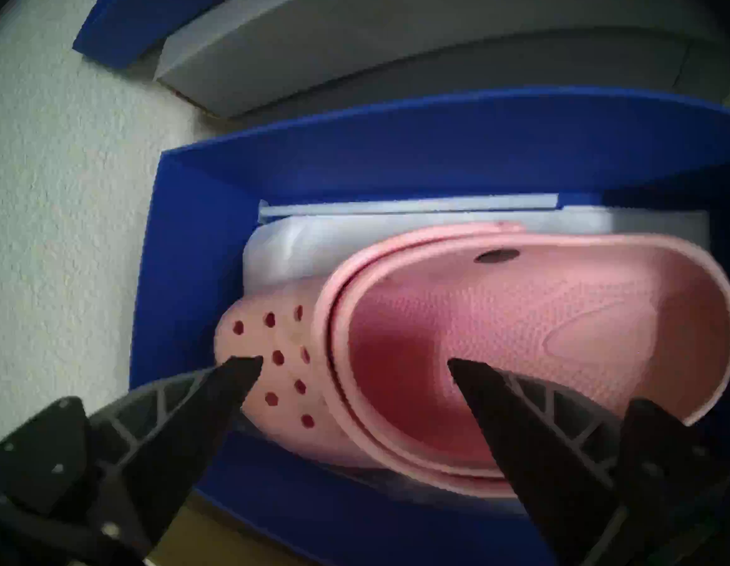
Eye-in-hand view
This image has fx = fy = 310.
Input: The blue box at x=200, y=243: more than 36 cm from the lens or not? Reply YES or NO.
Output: NO
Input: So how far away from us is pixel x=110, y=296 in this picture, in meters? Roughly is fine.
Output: 0.18
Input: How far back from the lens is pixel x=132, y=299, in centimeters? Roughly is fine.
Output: 19
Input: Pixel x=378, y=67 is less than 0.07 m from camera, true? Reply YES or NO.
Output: NO
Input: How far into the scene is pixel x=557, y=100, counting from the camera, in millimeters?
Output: 81
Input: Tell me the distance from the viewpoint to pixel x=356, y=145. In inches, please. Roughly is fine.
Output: 5
